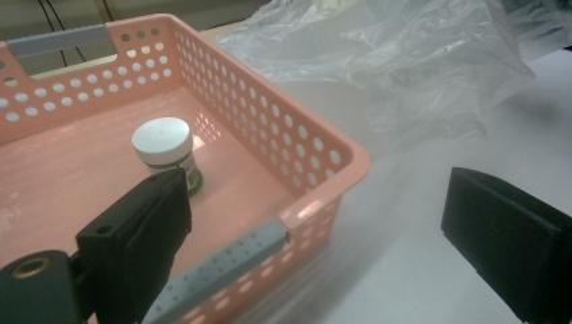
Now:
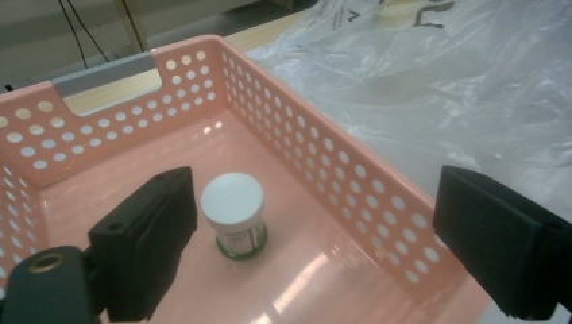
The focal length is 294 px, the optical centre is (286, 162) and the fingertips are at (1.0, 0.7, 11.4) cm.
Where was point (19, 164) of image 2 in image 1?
out of view
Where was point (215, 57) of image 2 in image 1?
[169, 34]
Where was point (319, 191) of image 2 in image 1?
[253, 145]
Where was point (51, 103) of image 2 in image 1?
[5, 63]
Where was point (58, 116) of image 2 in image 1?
[12, 77]
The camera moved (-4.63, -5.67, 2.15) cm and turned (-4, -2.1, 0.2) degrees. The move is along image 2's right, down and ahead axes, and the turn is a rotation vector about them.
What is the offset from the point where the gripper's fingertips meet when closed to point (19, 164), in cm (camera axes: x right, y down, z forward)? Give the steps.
In image 1: out of view, so can't triangulate
Depth ~ 24.3 cm
Right of the camera ~ -22.3 cm
Down from the camera ~ 0.1 cm
Offset = (right, down, depth) - fingertips = (-22.3, 0.1, 24.3) - (1.0, 0.7, 11.4) = (-23.3, -0.6, 12.9) cm
If I closed now, would that point be between the fingertips? no
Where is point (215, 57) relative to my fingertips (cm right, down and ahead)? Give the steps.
In image 1: (169, 34)
Lens distortion: small
Without the rotation = (169, 34) rotated by (4, 2.1, -0.2) degrees = (177, 11)
Parallax in y = 11 - 57 = -46 px
Pixels from centre = 11 - 162 = -151 px
Depth = (focal length * move down - pixels from centre * move ahead) / parallax = (294 * (-5.67) - (-151) * 2.15) / (-46) = (-1666.98 - (-324.65)) / (-46) = -1342.33 / (-46) = 29.2 cm
Right of the camera = (x - centre x) * depth / focal length = (215 - 286) * 29.2 / 294 = -7.1 cm
Down from the camera = (y - centre y) * depth / focal length = (57 - 162) * 29.2 / 294 = -10.4 cm
Offset = (right, down, depth) - fingertips = (-7.1, -10.4, 29.2) - (1.0, 0.7, 11.4) = (-8.1, -11.1, 17.8) cm
If I closed now, would that point be between the fingertips? no
